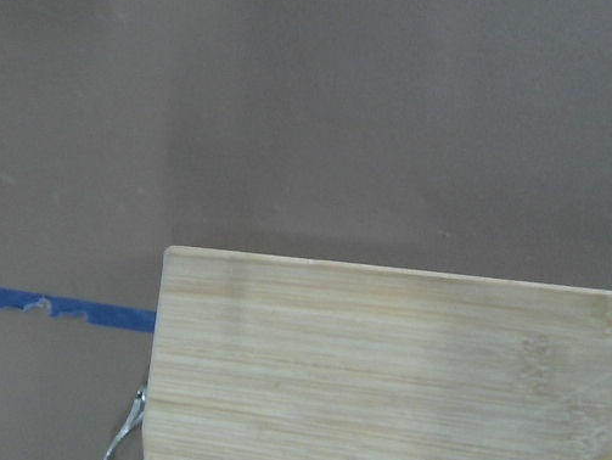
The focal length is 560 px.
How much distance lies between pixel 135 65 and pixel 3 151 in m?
0.080

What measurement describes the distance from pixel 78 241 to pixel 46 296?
31 mm

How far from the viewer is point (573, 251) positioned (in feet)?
0.760

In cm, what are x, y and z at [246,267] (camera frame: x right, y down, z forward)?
(-2.6, 1.6, 24.8)

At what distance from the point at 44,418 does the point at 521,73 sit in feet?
0.888

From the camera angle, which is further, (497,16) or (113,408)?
(113,408)

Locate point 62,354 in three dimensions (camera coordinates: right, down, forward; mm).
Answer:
(-117, 60, 275)

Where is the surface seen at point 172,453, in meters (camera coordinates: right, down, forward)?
(-0.058, 0.098, 0.248)

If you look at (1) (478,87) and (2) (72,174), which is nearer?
(1) (478,87)

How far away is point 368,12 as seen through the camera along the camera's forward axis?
25.2 cm

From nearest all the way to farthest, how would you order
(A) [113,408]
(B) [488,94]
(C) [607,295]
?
(C) [607,295]
(B) [488,94]
(A) [113,408]

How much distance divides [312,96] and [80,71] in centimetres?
11.5

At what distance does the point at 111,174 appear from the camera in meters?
0.272

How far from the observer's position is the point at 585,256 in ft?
0.757

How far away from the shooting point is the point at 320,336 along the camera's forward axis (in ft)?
0.786

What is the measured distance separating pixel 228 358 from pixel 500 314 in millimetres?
117

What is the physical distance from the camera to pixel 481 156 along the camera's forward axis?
0.786 feet

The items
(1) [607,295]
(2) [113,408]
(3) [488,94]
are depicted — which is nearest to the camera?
(1) [607,295]

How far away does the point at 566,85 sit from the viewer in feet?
0.767

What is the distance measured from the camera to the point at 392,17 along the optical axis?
250 mm

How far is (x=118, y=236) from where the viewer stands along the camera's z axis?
27.2 centimetres

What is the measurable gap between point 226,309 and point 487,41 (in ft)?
0.533
